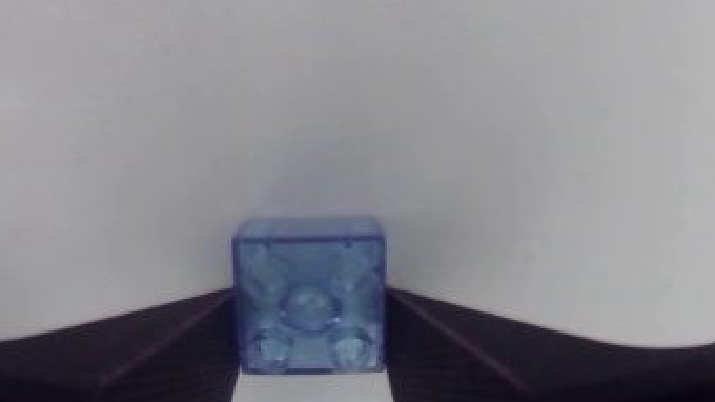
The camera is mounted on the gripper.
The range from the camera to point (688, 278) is 0.124 metres.
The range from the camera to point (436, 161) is 0.114 metres.
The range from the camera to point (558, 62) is 0.112 metres.
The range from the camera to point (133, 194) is 0.110 metres.
